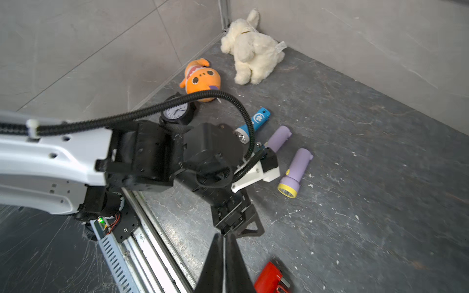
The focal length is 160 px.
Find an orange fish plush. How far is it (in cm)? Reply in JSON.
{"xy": [202, 78], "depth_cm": 50.3}
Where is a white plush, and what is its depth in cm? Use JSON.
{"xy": [251, 46], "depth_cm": 49.0}
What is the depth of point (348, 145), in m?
0.443
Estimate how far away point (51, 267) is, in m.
0.447
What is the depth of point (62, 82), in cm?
49.5
